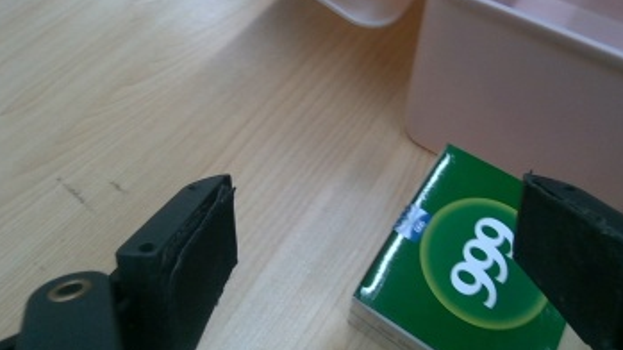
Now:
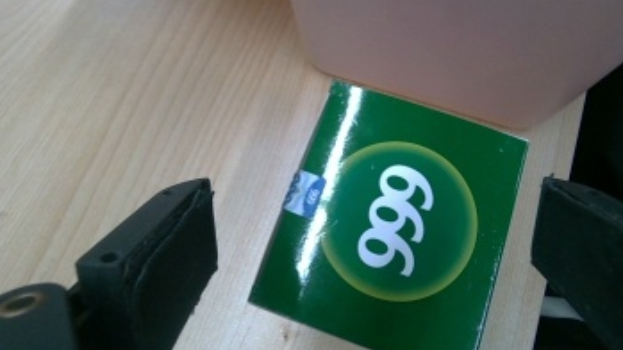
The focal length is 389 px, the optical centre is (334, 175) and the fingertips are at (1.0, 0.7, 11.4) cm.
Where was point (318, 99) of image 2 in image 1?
[407, 162]
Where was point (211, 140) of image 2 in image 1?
[310, 174]
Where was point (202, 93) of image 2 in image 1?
[311, 136]
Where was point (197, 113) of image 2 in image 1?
[303, 150]
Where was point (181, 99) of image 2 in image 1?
[292, 136]
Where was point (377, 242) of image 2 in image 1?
[467, 274]
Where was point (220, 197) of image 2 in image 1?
[308, 222]
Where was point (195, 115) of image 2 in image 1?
[301, 151]
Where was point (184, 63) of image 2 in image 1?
[301, 109]
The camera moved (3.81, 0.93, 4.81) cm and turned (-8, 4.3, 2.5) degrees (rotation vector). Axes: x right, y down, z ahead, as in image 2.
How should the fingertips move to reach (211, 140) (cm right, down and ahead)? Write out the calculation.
Same point in image 1: (310, 174)
Lens distortion: small
With the camera's turn undone = (310, 174) rotated by (8, -4.3, -2.5) degrees = (279, 121)
Parallax in x = 279 - 211 = 68 px
Pixels from centre = 279 - 334 = -55 px
Depth = (focal length * move right - pixels from centre * move ahead) / parallax = (389 * 3.81 - (-55) * 4.81) / 68 = (1482.09 - (-264.55)) / 68 = 1746.64 / 68 = 25.7 cm
Right of the camera = (x - centre x) * depth / focal length = (211 - 334) * 25.7 / 389 = -8.1 cm
Down from the camera = (y - centre y) * depth / focal length = (140 - 175) * 25.7 / 389 = -2.3 cm
From the fingertips = (right, down, depth) - fingertips = (-8.1, -2.3, 25.7) - (1.0, 0.7, 11.4) = (-9.1, -3.0, 14.3) cm
Between the fingers? no
